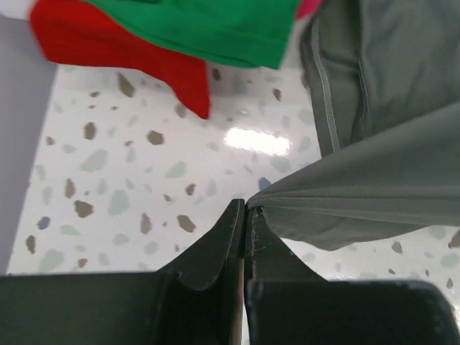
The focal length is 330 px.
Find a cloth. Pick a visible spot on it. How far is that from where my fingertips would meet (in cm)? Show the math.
Where the fingertips would meet: at (247, 207), depth ≈ 14.8 cm
Cloth: at (75, 34), depth ≈ 24.7 cm
Ahead = object depth - fingertip depth = 24.7 - 14.8 = 9.9 cm
Right of the fingertips ≈ -13.6 cm
Down from the fingertips ≈ -11.4 cm
Straight-line distance = √(ahead² + right² + down²) = √(9.9² + (-13.6)² + (-11.4)²) = 20.3 cm
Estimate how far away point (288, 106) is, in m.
0.32
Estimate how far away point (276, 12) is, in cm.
22.0
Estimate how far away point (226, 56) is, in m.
0.23
